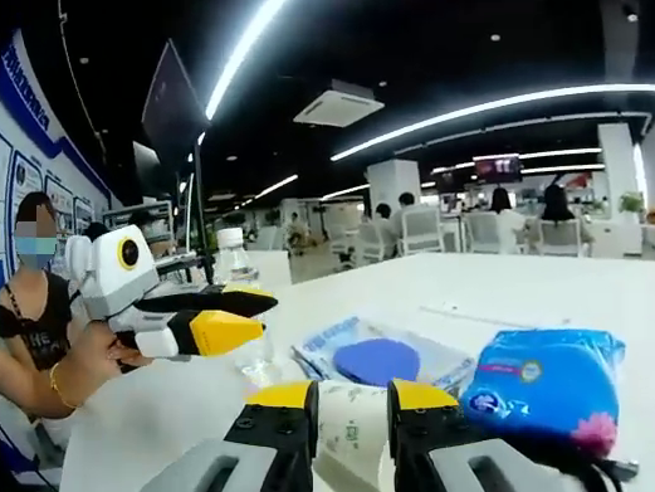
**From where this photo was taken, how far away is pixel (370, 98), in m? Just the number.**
3.129

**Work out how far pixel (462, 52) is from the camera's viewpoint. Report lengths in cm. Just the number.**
218.2

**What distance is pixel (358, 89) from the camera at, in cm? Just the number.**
304.5

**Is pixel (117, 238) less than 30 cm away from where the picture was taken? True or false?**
True

